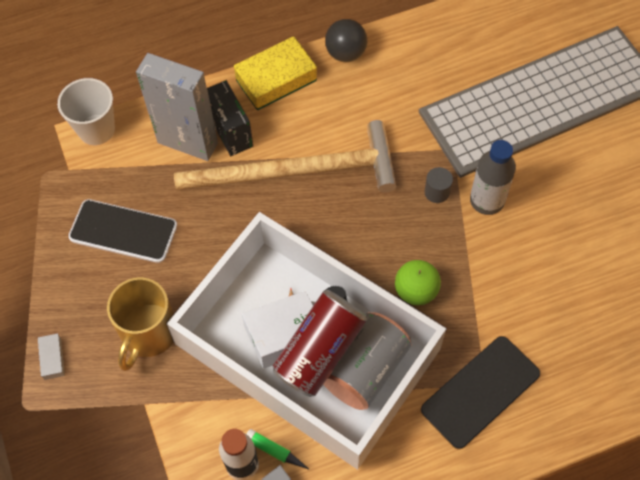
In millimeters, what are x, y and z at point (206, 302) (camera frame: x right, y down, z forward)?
(-154, 85, 1326)

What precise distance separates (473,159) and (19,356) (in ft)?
3.889

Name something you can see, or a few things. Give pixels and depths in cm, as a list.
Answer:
- cup (88, 107): 148.6 cm

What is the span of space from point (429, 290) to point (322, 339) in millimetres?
196

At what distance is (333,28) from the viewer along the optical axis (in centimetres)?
149.9

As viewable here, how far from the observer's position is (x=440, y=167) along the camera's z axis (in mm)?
1408

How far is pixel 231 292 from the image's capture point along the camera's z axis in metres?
1.366

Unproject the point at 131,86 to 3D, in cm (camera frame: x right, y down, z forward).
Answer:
(-47.3, -38.6, 245.7)

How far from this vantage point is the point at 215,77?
5.036 ft

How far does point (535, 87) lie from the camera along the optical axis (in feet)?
4.922

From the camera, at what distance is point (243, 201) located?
143.4cm

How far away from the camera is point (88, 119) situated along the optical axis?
1.498m

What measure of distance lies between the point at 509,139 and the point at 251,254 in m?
0.422

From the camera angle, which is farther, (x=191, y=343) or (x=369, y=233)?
(x=369, y=233)

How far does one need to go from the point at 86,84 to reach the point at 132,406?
0.866 meters

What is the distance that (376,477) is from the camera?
125.1 centimetres

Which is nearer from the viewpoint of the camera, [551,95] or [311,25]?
[551,95]
